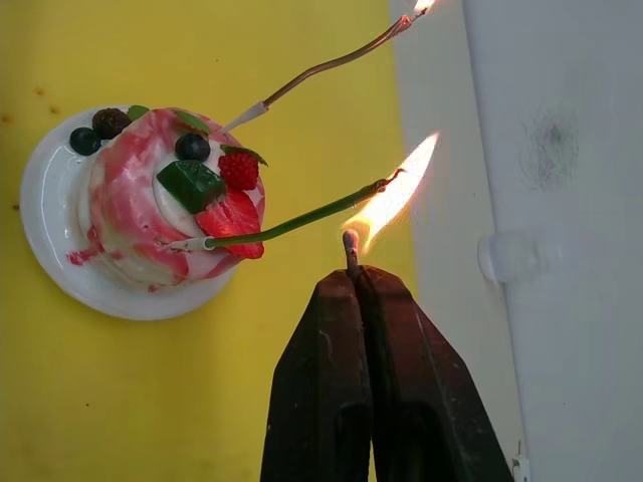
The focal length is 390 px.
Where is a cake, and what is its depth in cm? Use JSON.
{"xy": [139, 206], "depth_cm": 16.2}
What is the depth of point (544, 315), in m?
0.58
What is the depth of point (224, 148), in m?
0.18
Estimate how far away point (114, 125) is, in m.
0.20
